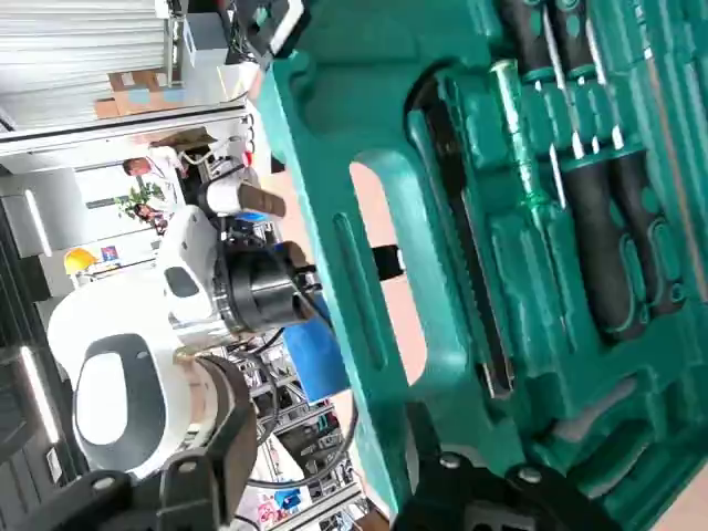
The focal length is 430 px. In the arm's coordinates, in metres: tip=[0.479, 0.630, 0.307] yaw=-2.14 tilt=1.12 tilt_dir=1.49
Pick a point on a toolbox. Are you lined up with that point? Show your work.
Toolbox: pixel (532, 137)
Going straight down, the gripper lands at: (428, 374)
Offset right in the image ≈ -0.035 m, ignoring height (the point only appears right of the landing spot because of the viewpoint)
Offset up in the image ≈ 0.076 m
Image right, in the arm's axes = (cos(yaw), sin(yaw)) = (cos(-2.14), sin(-2.14)) = (-0.539, -0.842)
Image up, in the arm's axes = (-sin(yaw), cos(yaw)) = (0.842, -0.539)
Move = offset right × image right + offset up × image up = -0.035 × (-0.539, -0.842) + 0.076 × (0.842, -0.539) = (0.083, -0.011) m
Target = tip + move = (0.479, 0.630) + (0.083, -0.011) = (0.562, 0.619) m
Length of the move = √(0.083² + (-0.011)²) = 0.084 m
Lined up (within 0.02 m)? 0.084 ≥ 0.02, so no
